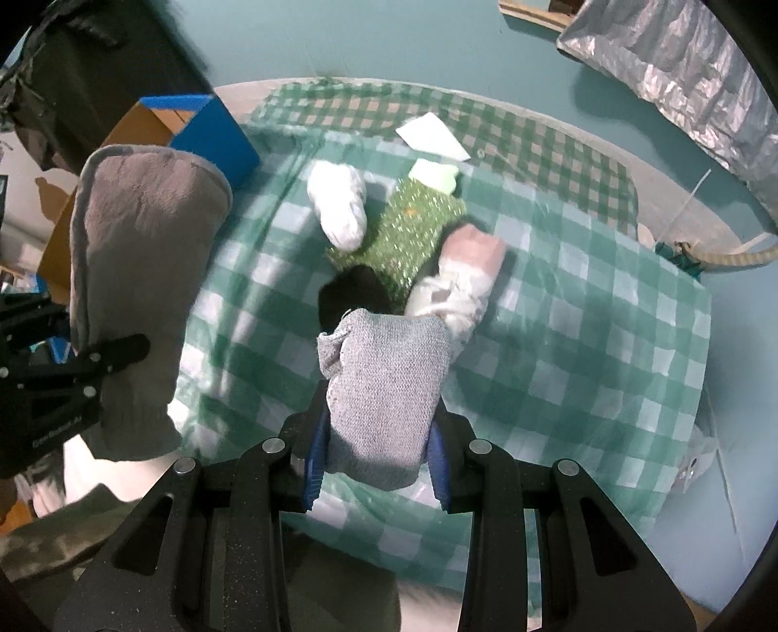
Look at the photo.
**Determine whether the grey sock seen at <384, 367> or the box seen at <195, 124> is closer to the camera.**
The grey sock.

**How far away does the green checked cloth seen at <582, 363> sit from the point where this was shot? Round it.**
9 inches.

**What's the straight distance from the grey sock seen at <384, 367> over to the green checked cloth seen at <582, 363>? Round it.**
9 inches.

